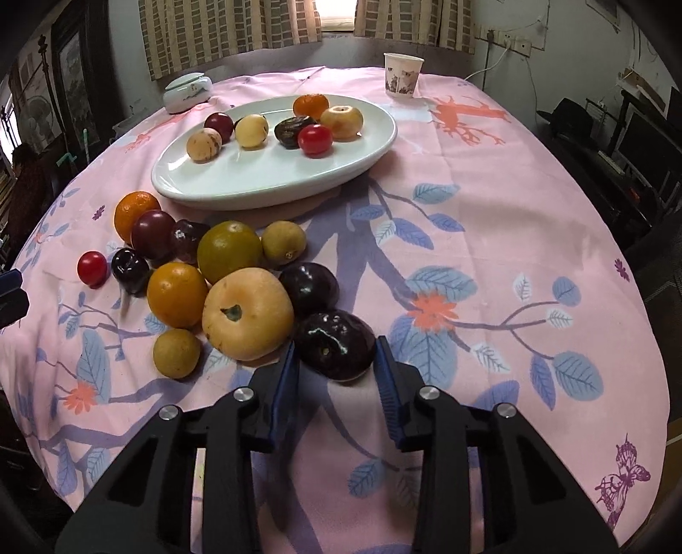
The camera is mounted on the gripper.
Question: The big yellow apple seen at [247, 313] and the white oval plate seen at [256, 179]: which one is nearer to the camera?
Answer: big yellow apple

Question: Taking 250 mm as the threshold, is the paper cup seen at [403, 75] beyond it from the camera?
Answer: yes

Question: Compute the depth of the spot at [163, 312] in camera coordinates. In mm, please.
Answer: 116

